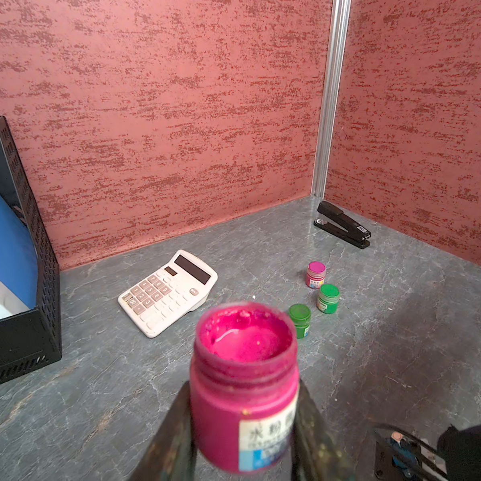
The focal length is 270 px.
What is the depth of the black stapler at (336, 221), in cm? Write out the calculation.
Physical size ≈ 13.6 cm
Endpoints: (318, 212), (369, 238)
Size in the image = √((369 - 318)² + (238 - 212)²) = 57 px
Distance from the camera = focal length · physical size / size in the image = 270 · 13.6 / 57 = 64.4 cm
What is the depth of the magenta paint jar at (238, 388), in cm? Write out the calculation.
Physical size ≈ 2.8 cm
Endpoints: (190, 388), (298, 388)
Size in the image = 298 - 190 = 108 px
Distance from the camera = focal length · physical size / size in the image = 270 · 2.8 / 108 = 7.0 cm
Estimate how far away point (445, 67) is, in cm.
58.6
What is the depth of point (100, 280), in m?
0.528
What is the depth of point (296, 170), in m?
0.869
